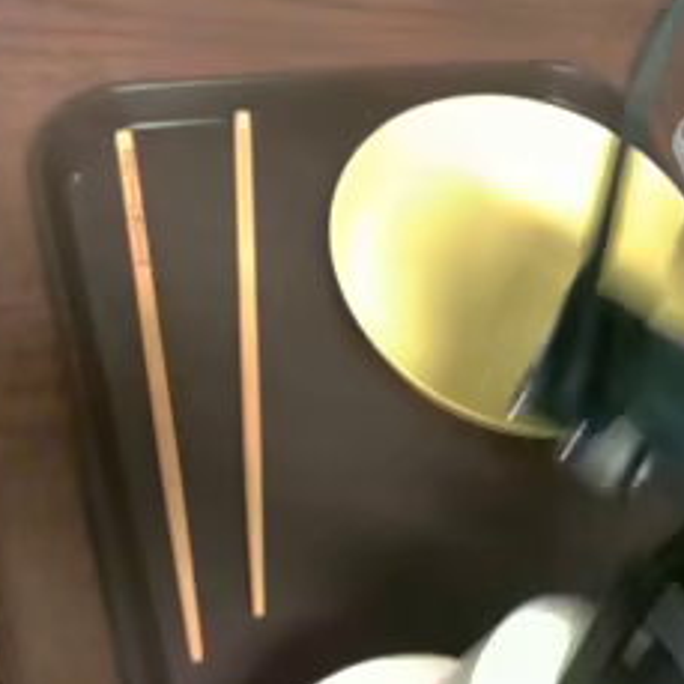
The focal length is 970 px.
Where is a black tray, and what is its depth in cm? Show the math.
Location: (431, 515)
Edge pixels: (96, 544), (583, 492)
Size in pixels = √((583 − 96)² + (544 − 492)²) = 490 px
Physical size ≈ 19.7 cm
Depth = focal length × physical size ÷ size in pixels = 970 × 19.7 ÷ 490 = 39.0 cm
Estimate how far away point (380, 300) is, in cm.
42.9
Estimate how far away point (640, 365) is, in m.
0.242
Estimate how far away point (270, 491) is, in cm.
38.4
